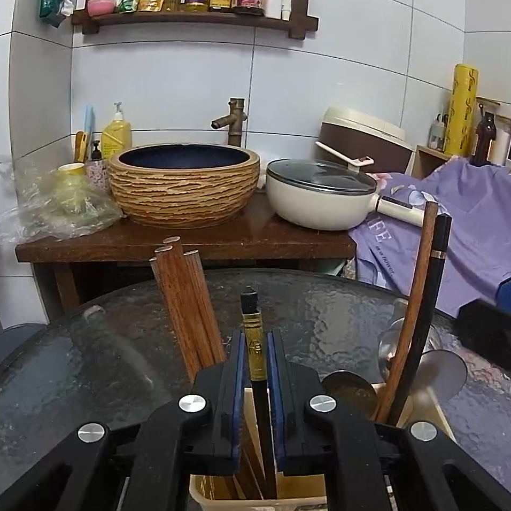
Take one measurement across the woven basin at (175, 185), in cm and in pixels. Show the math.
Physical size ≈ 33.4 cm
Edge pixels: (110, 186), (255, 186)
Size in the image = 255 - 110 = 145 px
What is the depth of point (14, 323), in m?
0.740
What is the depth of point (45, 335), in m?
0.385
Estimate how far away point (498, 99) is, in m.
0.863
